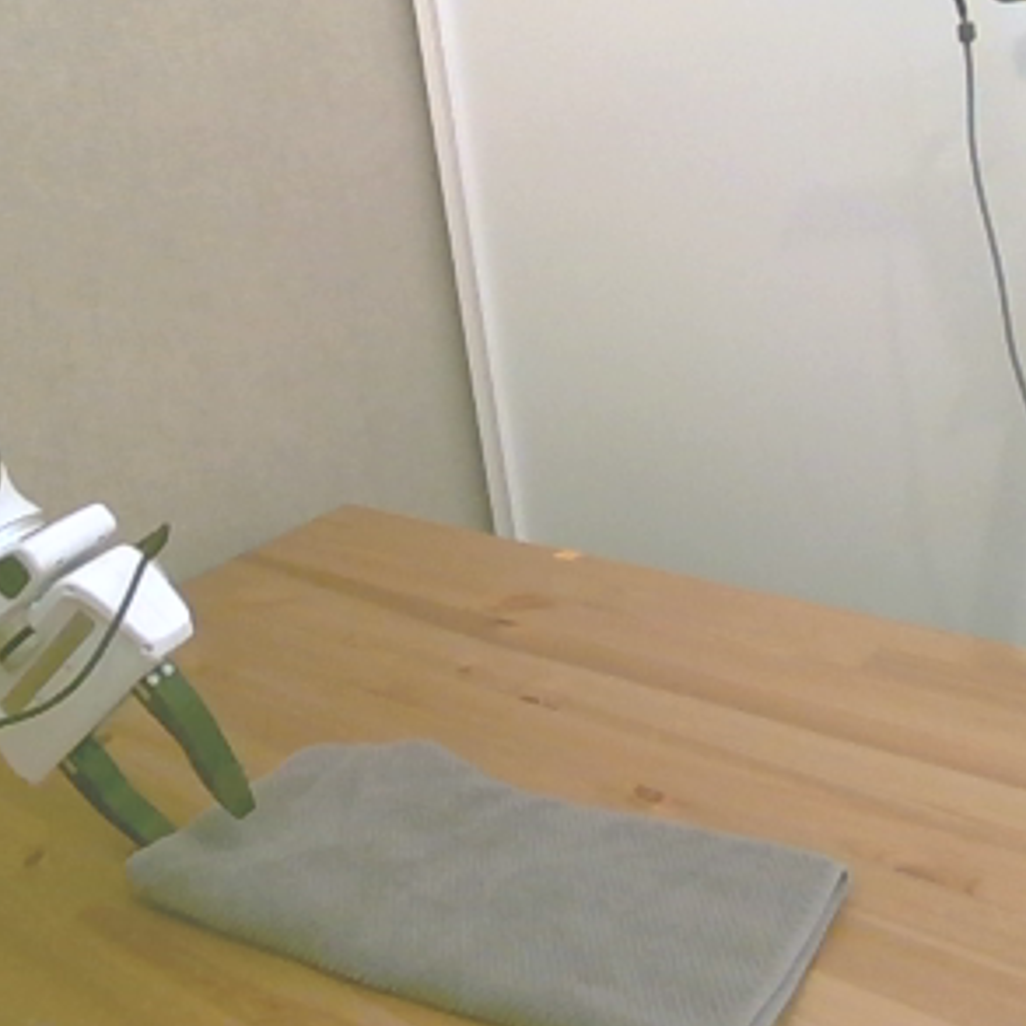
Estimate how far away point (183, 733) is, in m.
0.814
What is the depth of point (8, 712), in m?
0.882
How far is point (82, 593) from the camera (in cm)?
79.2
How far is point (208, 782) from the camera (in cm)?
81.6
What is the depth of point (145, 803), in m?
0.878
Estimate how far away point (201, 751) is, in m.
0.817
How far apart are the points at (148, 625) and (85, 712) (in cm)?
9.4
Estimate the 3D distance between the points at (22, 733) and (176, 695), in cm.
13.1
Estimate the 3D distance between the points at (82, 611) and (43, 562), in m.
0.040
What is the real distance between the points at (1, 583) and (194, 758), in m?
0.152
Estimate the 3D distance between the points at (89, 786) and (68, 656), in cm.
10.3
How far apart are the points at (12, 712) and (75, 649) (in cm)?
9.4
